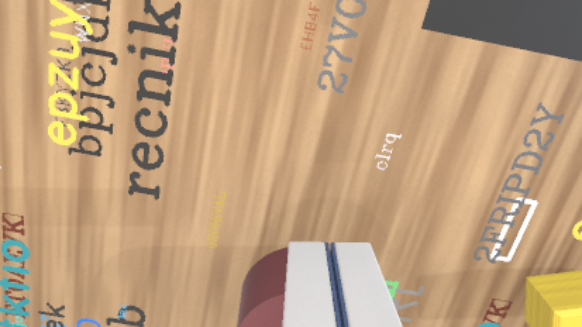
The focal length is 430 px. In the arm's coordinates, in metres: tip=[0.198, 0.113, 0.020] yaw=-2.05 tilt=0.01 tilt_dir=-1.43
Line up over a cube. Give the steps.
Cube: pixel (570, 313)
Where the gripper would land: (320, 209)
Gap right in the picture ≈ 0.076 m
Gap up in the picture ≈ -0.026 m
Picture right, in the arm's axes = (cos(yaw), sin(yaw)) = (cos(-2.05), sin(-2.05)) = (-0.461, -0.887)
Picture up, in the arm's axes = (-sin(yaw), cos(yaw)) = (0.887, -0.461)
Move = gap right × picture right + gap up × picture up = 0.076 × (-0.461, -0.887) + (-0.026) × (0.887, -0.461) = (-0.058, -0.055) m
Goal = tip + move = (0.198, 0.113) + (-0.058, -0.055) = (0.140, 0.058) m
Distance to move = √((-0.058)² + (-0.055)²) = 0.080 m
Already lined up (within 0.02 m)? 0.080 ≥ 0.02, so no
